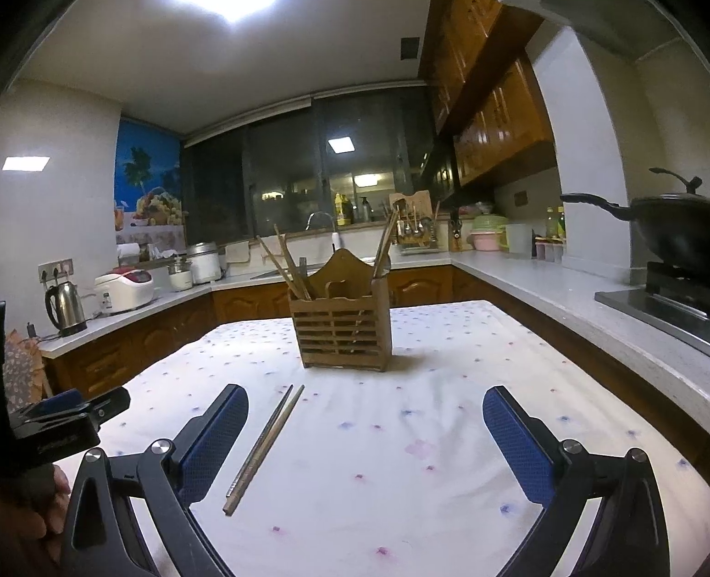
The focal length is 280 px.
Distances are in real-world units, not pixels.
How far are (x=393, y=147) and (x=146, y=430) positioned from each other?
7.307ft

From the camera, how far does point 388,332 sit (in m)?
0.433

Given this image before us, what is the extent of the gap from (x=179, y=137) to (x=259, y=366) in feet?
8.882

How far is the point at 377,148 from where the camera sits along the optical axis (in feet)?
6.590

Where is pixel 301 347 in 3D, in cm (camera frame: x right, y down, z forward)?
(-8.8, 9.5, 44.5)

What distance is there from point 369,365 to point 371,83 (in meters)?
2.335

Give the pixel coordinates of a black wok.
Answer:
(679, 231)

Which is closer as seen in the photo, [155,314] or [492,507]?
[492,507]

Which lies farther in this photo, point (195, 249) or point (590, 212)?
point (195, 249)

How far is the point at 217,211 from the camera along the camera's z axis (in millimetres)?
2241

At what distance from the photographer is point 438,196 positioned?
199.3 cm

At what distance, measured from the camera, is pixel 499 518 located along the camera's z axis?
130 mm

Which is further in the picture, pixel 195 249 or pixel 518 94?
pixel 195 249

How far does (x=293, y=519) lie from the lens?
6.25 inches

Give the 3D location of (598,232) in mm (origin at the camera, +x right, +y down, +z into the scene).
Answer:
(689, -175, 571)

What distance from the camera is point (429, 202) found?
1.781 m

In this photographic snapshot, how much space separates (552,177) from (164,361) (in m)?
1.676

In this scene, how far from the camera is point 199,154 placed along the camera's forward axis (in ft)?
7.116
